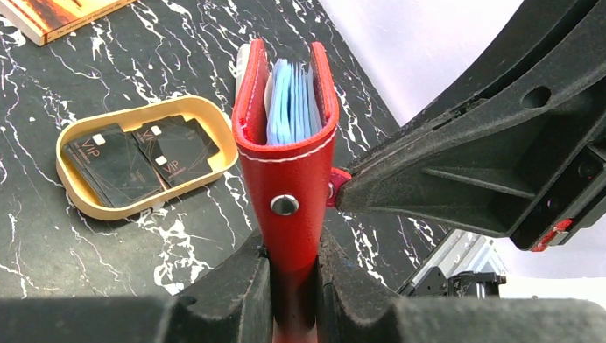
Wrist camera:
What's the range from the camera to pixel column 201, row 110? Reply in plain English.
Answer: Relative to the camera, pixel column 201, row 110 sits at a depth of 0.476m.
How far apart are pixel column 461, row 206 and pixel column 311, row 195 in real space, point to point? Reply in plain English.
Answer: The direct distance between pixel column 461, row 206 and pixel column 311, row 195 works out to 0.103m.
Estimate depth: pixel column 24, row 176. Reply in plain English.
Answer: The camera is separated from pixel column 24, row 176 by 0.360m.
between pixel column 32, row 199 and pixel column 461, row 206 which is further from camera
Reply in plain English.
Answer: Measured from the camera, the farther of pixel column 32, row 199 and pixel column 461, row 206 is pixel column 32, row 199.
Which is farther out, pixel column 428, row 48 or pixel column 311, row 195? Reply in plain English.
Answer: Of pixel column 428, row 48 and pixel column 311, row 195, the one farther from the camera is pixel column 428, row 48.
